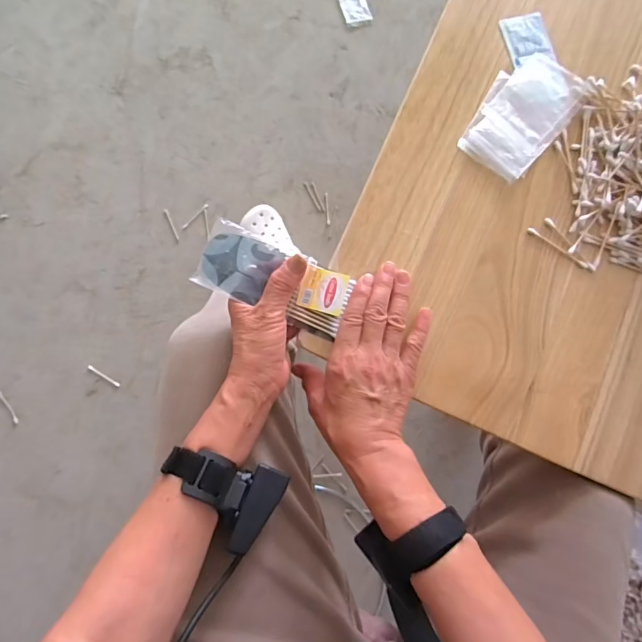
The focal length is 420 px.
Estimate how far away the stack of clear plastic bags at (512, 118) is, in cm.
44.1
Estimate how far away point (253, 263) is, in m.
0.388
